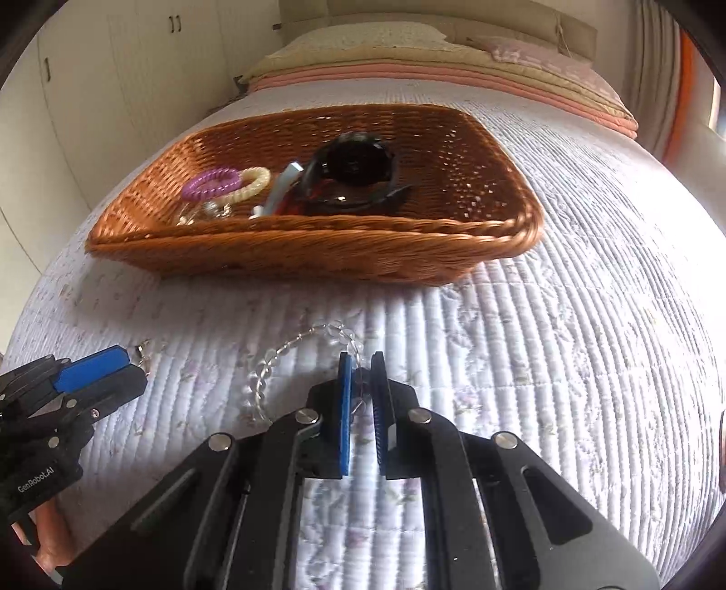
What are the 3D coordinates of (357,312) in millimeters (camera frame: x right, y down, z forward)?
(-2, 9, 150)

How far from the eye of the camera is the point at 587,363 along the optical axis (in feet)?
0.383

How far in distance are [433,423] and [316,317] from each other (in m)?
0.090

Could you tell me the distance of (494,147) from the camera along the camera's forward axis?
14.4 centimetres

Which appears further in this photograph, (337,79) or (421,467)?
(337,79)

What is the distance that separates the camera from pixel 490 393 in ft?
0.383

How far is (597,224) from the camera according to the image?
19.6 centimetres

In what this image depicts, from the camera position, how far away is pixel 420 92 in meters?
0.558

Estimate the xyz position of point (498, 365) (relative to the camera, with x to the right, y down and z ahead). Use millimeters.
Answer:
(68, 35, 125)

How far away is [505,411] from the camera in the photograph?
110mm

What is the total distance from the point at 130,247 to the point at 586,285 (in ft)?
0.941

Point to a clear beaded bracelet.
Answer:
(290, 344)

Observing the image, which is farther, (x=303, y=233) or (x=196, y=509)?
(x=303, y=233)

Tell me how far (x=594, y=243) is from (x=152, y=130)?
1653 millimetres

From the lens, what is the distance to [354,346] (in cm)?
13.7

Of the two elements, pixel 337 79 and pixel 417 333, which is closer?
pixel 417 333

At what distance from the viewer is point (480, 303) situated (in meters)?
0.149

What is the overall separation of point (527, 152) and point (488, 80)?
2.456 feet
